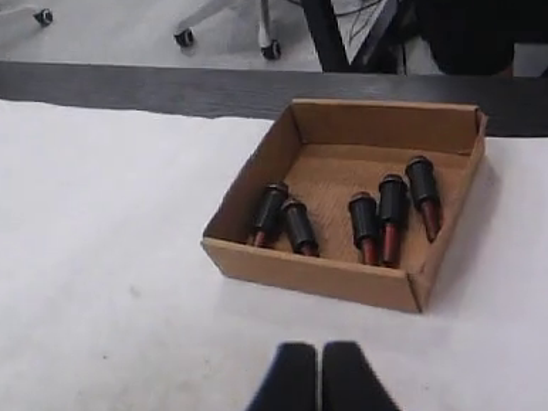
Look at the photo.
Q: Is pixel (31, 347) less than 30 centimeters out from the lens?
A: no
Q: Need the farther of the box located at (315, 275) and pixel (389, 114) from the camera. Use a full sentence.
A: Between the box located at (315, 275) and pixel (389, 114), the object deeper in the scene is pixel (389, 114).
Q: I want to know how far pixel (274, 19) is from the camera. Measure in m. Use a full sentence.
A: From the viewpoint of this photo, pixel (274, 19) is 2.191 meters away.
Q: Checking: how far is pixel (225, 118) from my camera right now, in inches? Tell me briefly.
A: Along the camera's viewing axis, pixel (225, 118) is 25.0 inches out.
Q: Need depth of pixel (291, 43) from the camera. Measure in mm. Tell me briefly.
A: Measured from the camera, pixel (291, 43) is 2065 millimeters away.
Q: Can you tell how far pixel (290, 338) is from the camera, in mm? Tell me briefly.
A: Pixel (290, 338) has a depth from the camera of 440 millimeters.
